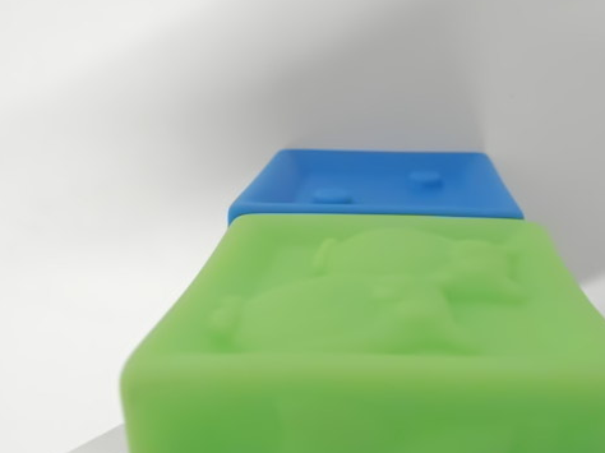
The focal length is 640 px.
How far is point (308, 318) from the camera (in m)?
0.077
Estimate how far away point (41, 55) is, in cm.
16.1
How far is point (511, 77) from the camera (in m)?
0.161
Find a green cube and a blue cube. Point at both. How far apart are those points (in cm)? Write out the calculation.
Green cube: pixel (351, 368), depth ≈ 6.9 cm
Blue cube: pixel (458, 184), depth ≈ 14.7 cm
Offset across the image ≈ 3.1 cm
Depth offset = 14.7 - 6.9 = 7.8 cm
Total distance = √(offset across the image² + depth offset²) = √(3.1² + 7.8²) = 8.4 cm
